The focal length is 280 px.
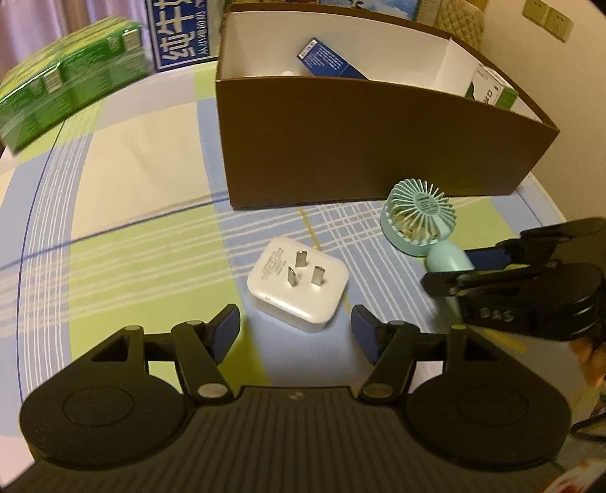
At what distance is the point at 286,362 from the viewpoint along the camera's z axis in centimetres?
17.4

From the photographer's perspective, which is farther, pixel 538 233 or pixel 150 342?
pixel 538 233

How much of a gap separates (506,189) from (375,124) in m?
0.225

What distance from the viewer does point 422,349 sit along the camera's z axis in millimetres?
88

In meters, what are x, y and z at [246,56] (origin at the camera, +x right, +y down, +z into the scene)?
(-0.068, -0.253, 0.323)

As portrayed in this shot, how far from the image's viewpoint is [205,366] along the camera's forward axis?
2.79 inches

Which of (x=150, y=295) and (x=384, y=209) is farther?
(x=384, y=209)

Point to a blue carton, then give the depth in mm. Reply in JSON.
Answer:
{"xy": [329, 60], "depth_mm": 271}

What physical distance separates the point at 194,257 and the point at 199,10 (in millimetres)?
370

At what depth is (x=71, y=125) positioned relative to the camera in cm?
28.5

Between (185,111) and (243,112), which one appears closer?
(243,112)

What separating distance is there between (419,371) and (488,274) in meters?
0.083

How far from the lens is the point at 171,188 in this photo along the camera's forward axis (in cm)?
24.2

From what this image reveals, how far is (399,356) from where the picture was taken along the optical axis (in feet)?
0.252

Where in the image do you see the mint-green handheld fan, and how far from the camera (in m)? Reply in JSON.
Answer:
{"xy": [418, 217], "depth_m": 0.202}

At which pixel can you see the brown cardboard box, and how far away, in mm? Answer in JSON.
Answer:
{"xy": [371, 152], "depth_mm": 199}

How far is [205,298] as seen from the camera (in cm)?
19.3

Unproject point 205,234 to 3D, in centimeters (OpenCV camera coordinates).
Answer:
(-7.4, -0.6, 22.1)

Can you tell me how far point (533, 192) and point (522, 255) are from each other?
231 millimetres

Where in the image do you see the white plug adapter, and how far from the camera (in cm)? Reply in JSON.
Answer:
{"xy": [297, 289], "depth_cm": 17.4}

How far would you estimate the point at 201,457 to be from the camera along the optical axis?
0.039m

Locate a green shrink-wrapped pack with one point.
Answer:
[67,95]
